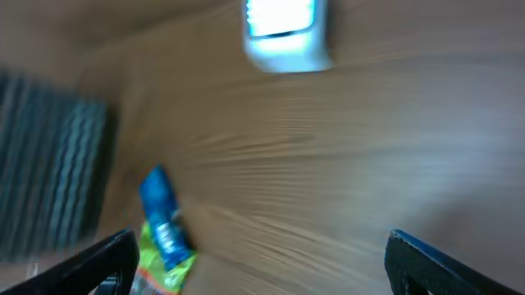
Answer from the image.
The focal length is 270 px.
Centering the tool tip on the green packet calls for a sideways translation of 0.16 metres left.
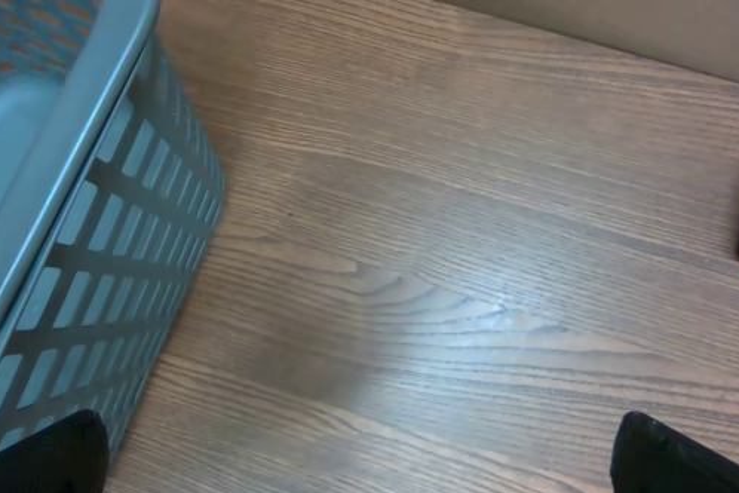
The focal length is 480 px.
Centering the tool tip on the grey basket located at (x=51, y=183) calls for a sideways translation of 0.09 metres left.
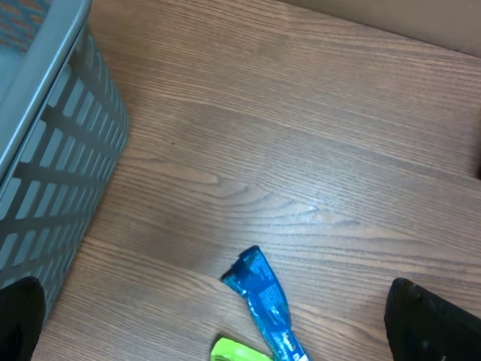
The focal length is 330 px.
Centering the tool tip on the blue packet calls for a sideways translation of 0.05 metres right.
